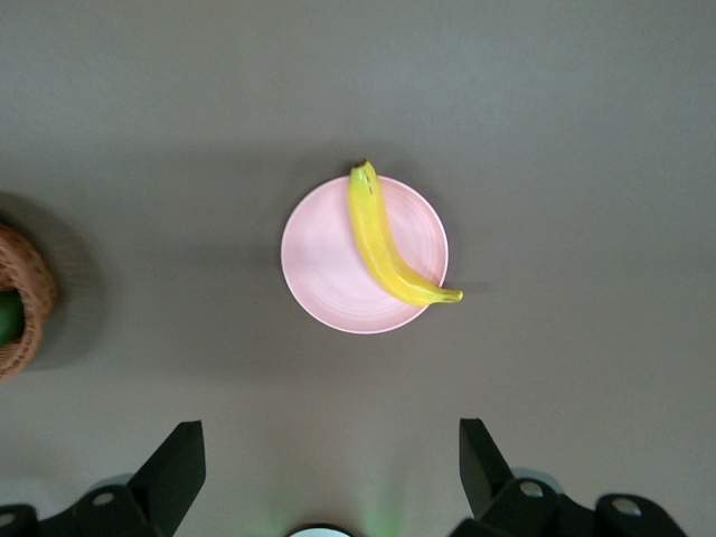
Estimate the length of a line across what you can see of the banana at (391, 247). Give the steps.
Physical span ≈ 16.6 cm
Opposite edges: (348, 187), (431, 304)
Apparent span = √((431 − 348)² + (304 − 187)²) = 143 px
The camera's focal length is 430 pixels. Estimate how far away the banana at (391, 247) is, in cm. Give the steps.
Distance = focal length × physical span / apparent span = 430 × 16.6 / 143 = 49.9 cm
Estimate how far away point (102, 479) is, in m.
0.668
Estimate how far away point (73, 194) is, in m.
0.517
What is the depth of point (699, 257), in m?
0.524
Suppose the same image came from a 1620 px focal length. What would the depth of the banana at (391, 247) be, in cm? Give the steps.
Distance = focal length × physical span / apparent span = 1620 × 16.6 / 143 = 188.1 cm
